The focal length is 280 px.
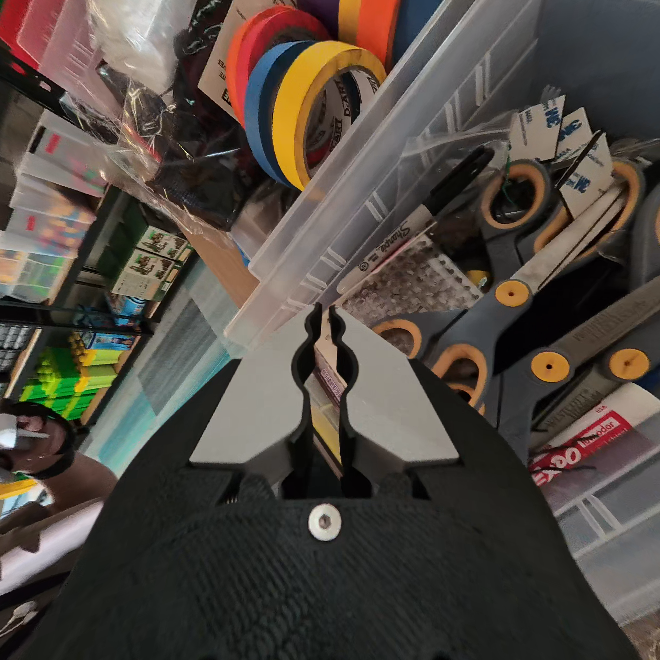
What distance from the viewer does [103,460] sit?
2.531m

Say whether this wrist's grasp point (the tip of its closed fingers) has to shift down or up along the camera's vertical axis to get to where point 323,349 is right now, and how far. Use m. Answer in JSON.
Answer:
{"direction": "down", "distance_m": 0.029}

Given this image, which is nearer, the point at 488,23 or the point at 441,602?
the point at 441,602

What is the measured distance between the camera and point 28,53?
21.15 inches

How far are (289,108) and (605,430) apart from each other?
26.3cm

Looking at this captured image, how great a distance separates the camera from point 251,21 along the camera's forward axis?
0.208m

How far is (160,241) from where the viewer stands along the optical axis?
1882mm

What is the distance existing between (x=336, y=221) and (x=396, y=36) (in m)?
0.134

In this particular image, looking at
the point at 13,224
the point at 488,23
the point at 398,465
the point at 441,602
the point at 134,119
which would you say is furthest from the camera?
the point at 13,224

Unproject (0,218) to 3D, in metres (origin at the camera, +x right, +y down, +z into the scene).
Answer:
(-1.565, -0.530, 1.315)

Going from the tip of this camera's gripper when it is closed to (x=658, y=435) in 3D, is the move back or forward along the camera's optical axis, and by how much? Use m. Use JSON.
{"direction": "back", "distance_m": 0.018}

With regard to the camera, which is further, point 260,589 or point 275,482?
point 275,482

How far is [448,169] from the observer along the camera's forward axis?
19.3cm

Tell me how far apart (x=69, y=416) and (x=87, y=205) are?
6.496 ft

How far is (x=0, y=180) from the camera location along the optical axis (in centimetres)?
134.6

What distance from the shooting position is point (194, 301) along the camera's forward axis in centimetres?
215.4

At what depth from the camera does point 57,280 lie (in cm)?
168.6

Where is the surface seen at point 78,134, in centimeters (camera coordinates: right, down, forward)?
(-116.8, -90.7, 128.5)

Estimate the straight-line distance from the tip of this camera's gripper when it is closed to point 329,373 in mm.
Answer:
84

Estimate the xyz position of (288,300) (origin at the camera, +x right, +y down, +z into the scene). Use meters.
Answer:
(-0.031, -0.021, 0.205)

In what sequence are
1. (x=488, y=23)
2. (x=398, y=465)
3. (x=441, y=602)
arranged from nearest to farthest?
(x=441, y=602)
(x=398, y=465)
(x=488, y=23)

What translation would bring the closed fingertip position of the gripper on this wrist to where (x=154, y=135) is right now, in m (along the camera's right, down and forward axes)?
(-0.162, -0.168, 0.105)

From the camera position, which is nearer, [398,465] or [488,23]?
[398,465]

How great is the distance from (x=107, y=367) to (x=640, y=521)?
306.5 centimetres

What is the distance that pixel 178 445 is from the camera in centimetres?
6.8

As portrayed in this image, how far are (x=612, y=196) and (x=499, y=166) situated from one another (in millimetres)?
65

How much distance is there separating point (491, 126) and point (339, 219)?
0.112 meters
